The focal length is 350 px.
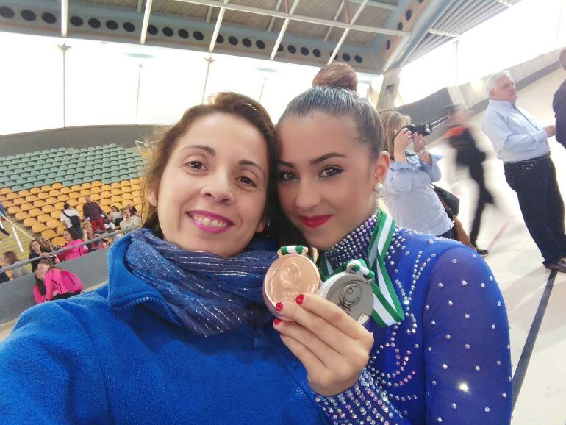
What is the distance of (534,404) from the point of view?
2.02 meters

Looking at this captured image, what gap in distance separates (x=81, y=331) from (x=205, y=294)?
29cm

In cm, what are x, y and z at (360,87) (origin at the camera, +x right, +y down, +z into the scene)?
(298, -481, 1347)

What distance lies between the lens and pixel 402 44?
1221 cm

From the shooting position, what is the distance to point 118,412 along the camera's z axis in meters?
0.71

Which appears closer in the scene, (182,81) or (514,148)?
(514,148)

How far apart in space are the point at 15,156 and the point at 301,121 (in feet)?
24.8

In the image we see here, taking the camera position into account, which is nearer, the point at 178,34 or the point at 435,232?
the point at 435,232

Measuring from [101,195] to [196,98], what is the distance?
573cm

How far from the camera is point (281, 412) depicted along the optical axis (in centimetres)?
83

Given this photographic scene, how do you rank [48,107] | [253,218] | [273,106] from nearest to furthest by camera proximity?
[253,218] → [48,107] → [273,106]

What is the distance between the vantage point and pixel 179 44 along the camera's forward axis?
10.3m

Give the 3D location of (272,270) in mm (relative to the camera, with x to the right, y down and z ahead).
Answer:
(-25, 139, 831)

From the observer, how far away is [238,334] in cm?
94

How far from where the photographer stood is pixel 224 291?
967 millimetres

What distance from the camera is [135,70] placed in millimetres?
10070

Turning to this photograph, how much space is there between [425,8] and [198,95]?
25.4ft

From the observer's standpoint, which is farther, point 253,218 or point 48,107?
point 48,107

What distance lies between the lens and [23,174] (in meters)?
6.53

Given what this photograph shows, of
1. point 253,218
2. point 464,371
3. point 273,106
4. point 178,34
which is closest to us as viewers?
point 464,371

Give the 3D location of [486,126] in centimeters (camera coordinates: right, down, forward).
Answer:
(191, -80, 329)

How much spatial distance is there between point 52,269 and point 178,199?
4.52m

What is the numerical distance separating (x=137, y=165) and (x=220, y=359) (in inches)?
313
